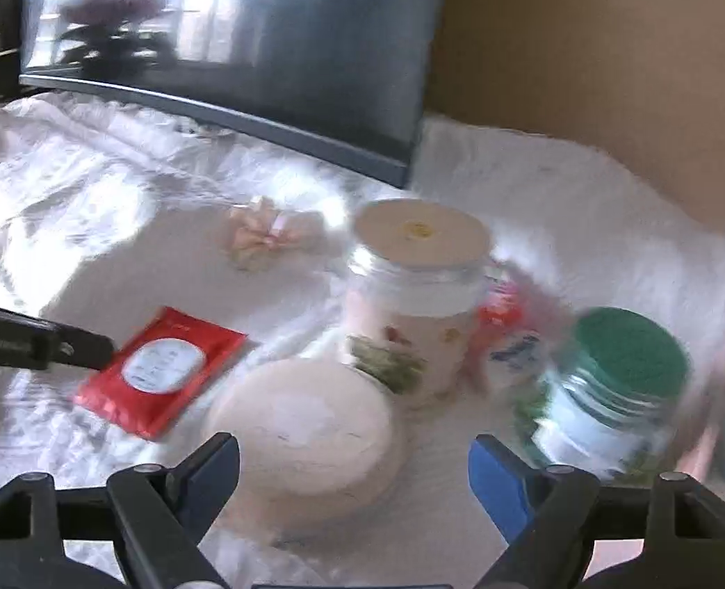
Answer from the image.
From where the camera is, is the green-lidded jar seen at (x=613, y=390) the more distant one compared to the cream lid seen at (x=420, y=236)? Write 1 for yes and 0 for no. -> 0
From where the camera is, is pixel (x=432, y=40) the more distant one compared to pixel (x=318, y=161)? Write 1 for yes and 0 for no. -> 0
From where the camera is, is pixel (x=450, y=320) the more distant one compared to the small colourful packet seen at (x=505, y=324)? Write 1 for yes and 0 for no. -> 0
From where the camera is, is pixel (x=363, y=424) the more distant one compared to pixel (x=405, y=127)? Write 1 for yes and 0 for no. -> 0
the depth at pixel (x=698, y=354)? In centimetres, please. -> 31.7 cm
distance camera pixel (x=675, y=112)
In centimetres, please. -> 32.4 cm
